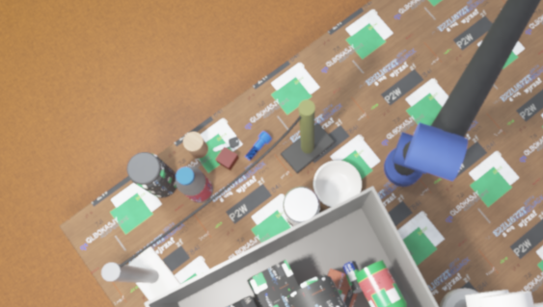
the can at x=300, y=205 depth value	1.084 meters
camera range to the cylinder at x=196, y=144	1.180 meters
distance the can at x=300, y=205 to the bottle at x=384, y=296	0.213 meters
